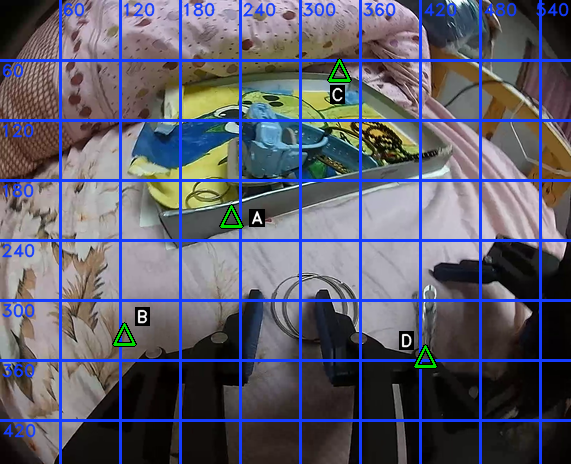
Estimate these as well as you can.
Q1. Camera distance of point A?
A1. 131 mm

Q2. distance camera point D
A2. 62 mm

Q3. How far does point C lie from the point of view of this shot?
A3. 324 mm

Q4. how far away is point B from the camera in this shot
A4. 93 mm

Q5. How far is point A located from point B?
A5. 100 mm

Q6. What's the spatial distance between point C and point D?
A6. 462 mm

